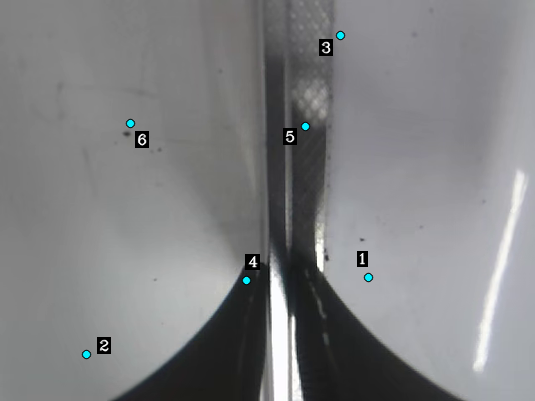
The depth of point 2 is 13.4 centimeters.
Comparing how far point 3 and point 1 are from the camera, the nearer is point 3.
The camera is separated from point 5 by 10.3 centimeters.
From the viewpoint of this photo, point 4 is 10.4 centimeters away.
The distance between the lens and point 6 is 10.6 centimeters.
